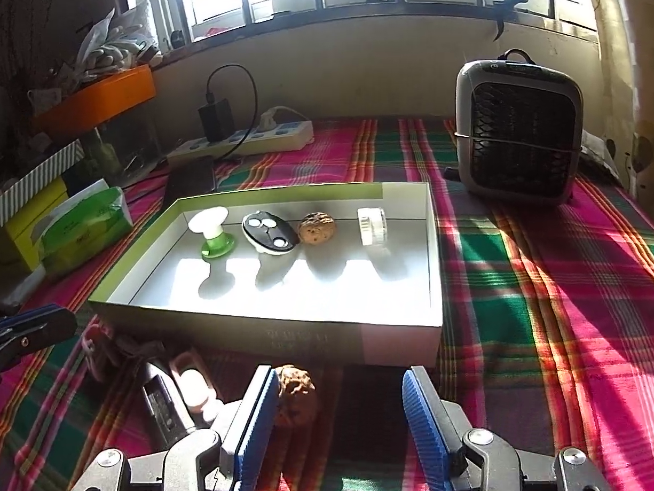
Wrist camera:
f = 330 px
### After releasing the walnut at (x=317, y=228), which way in the camera image should the wrist move to get to the grey heater, right or left?
A) right B) left
A)

### With left and right reversed by mistake, which of the walnut or the grey heater would be picked as 'the one on the right'?
A) the grey heater B) the walnut
B)

### With a gradient filter shading the upper part of the frame, which of the grey heater or the walnut receives heavier shading?
A) the grey heater B) the walnut
A)

